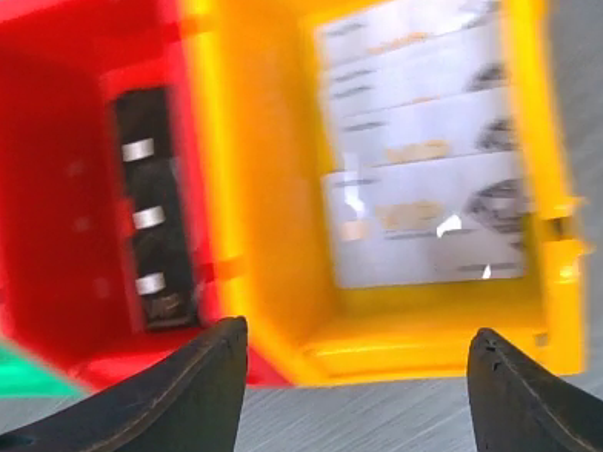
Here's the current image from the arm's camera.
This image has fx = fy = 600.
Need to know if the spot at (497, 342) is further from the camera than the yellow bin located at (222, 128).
No
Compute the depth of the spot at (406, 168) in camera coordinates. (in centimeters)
26.7 centimeters
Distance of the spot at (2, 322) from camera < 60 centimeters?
Yes
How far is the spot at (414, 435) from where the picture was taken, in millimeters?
274 millimeters
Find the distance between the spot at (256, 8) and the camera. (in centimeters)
25.2 centimeters
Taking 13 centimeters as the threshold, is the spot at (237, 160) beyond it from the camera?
Yes
